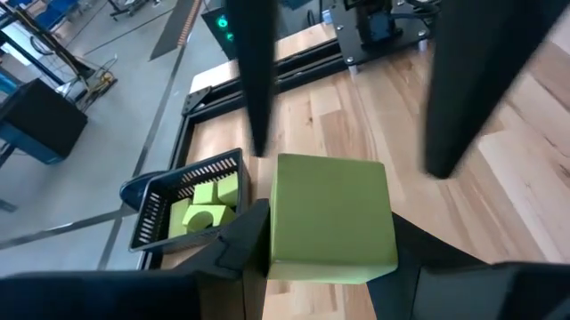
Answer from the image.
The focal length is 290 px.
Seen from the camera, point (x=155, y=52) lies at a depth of 359 cm.
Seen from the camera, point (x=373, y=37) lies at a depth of 43 cm.
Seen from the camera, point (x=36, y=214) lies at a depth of 243 cm.
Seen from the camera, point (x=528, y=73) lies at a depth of 33 cm.
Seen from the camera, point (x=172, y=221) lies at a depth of 40 cm.
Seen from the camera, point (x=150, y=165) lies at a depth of 215 cm.
